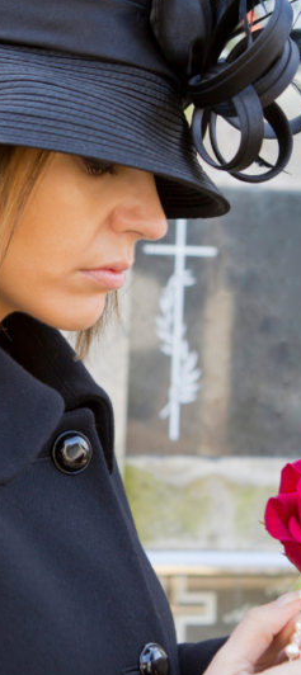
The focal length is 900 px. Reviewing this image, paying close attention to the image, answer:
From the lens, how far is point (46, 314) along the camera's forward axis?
3.81 feet

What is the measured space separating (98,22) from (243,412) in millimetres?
1952

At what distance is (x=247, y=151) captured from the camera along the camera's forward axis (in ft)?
3.80

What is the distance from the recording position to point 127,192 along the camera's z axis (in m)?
1.16

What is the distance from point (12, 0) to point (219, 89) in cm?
27

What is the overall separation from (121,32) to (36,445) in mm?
514

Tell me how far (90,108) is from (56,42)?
92mm

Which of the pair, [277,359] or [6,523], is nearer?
[6,523]

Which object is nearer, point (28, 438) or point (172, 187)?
point (28, 438)

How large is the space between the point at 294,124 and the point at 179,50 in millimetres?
268

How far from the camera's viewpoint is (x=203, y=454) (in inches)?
114

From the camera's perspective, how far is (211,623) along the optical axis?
9.57 ft

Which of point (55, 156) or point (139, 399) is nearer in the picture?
point (55, 156)

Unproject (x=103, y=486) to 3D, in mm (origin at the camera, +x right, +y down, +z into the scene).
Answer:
(-59, 189, 1133)

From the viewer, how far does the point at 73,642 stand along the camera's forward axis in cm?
98

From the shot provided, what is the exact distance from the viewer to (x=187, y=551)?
9.49 feet

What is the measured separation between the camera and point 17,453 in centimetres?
101

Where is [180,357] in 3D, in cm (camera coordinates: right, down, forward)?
(10, 6, 289)

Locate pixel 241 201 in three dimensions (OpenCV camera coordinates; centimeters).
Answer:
(29, -43, 292)

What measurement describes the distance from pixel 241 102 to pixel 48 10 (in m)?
0.26

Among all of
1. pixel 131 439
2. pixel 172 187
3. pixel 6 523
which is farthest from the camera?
pixel 131 439

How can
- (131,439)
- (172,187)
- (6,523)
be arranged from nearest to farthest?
(6,523)
(172,187)
(131,439)

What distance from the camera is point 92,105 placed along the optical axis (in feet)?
3.53
